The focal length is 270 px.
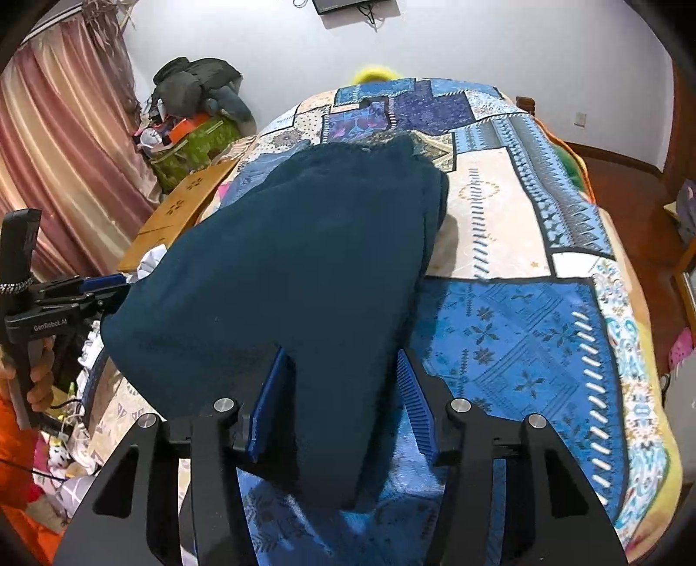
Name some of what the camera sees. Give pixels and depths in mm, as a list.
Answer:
- green bag (192, 148): 1309 mm

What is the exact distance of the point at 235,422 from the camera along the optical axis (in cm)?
6.8

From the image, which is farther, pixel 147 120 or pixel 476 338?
pixel 147 120

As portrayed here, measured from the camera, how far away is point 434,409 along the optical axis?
7.2cm

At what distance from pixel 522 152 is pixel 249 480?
1.646 feet

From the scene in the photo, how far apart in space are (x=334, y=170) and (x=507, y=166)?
0.891ft

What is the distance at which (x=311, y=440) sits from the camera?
9.7 centimetres

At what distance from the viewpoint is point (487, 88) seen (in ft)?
1.640

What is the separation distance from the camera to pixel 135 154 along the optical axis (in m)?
1.334

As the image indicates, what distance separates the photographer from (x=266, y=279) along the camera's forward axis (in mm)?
142

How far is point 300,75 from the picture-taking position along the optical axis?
48.62 inches

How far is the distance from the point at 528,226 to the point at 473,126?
1.195 ft

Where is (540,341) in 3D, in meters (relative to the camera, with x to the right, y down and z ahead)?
(0.134, 0.035, 0.141)

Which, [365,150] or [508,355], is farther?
[365,150]

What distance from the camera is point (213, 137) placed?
1388 mm

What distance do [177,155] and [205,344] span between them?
5.916 feet

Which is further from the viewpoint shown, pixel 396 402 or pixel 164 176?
pixel 164 176

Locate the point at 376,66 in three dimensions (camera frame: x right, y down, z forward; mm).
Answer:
(202, -1237, 1106)
